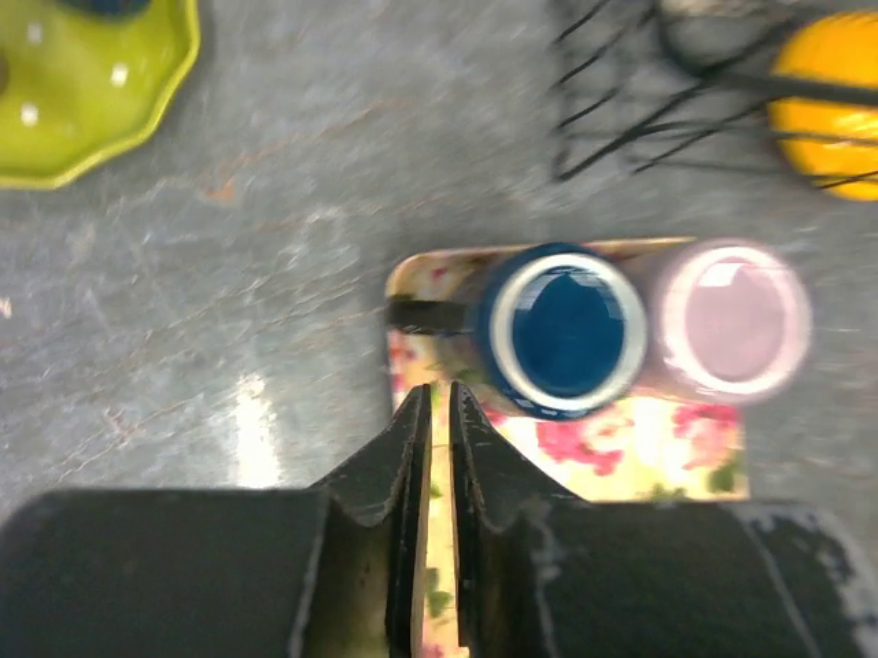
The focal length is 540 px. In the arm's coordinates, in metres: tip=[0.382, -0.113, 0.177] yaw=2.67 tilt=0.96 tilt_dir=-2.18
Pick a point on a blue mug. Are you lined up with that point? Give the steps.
Blue mug: at (541, 329)
Where the gripper would land, going straight down: (392, 382)
Error right in the image ≈ 0.058 m
Error up in the image ≈ 0.024 m
Image right, in the arm's axes = (cos(yaw), sin(yaw)) = (cos(2.67), sin(2.67)) = (-0.891, 0.454)
Image up, in the arm's axes = (-sin(yaw), cos(yaw)) = (-0.454, -0.891)
Move = error right · image right + error up · image up = 0.058 · (-0.891, 0.454) + 0.024 · (-0.454, -0.891) = (-0.063, 0.005) m
New position = tip + move = (0.382, -0.113) + (-0.063, 0.005) = (0.319, -0.108) m
Distance to move = √((-0.063)² + 0.005²) = 0.063 m
Lined up (within 0.02 m)? 0.063 ≥ 0.02, so no
